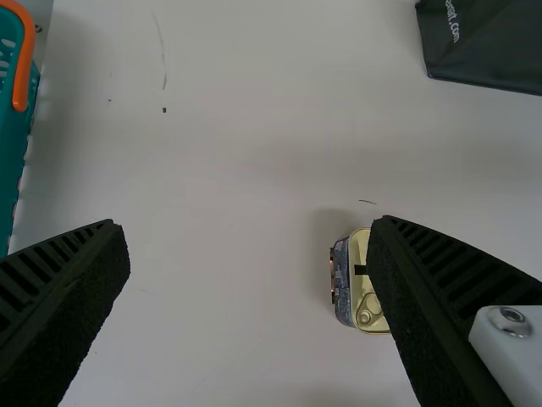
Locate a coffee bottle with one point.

coffee bottle not visible

